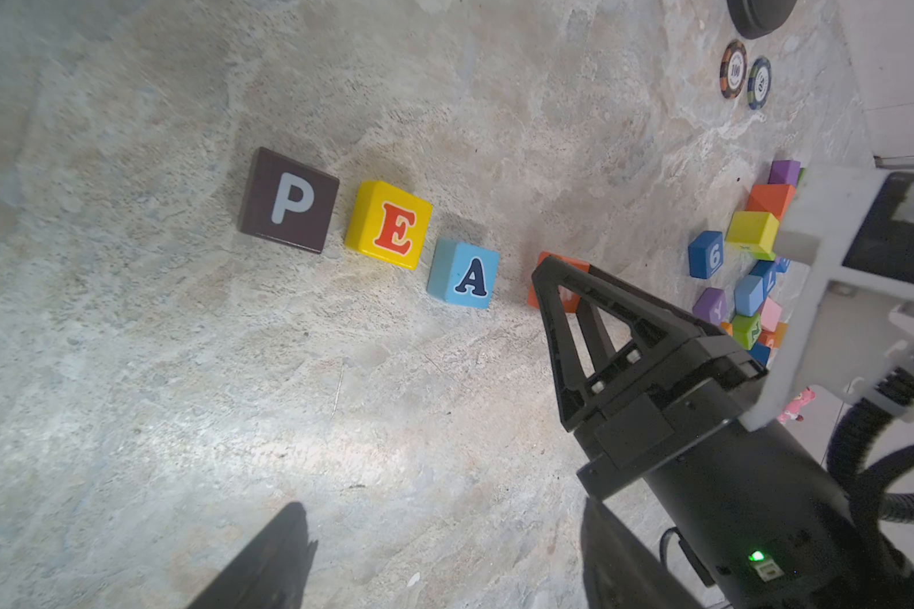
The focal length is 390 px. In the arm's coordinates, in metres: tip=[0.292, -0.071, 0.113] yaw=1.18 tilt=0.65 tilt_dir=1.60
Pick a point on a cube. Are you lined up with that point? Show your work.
Cube: pixel (465, 265)
Going straight down, the gripper lands at: (323, 370)
Error right in the picture ≈ 0.066 m
Error up in the picture ≈ 0.041 m
Picture right, in the arm's axes = (cos(yaw), sin(yaw)) = (cos(1.18), sin(1.18)) = (0.381, 0.925)
Picture up, in the arm's axes = (-sin(yaw), cos(yaw)) = (-0.925, 0.381)
Move = error right × picture right + error up × picture up = 0.066 × (0.381, 0.925) + 0.041 × (-0.925, 0.381) = (-0.013, 0.077) m
New position = tip + move = (0.292, -0.071) + (-0.013, 0.077) = (0.279, 0.006) m
Length of the move = √((-0.013)² + 0.077²) = 0.078 m
Lined up (within 0.02 m)? 0.078 ≥ 0.02, so no
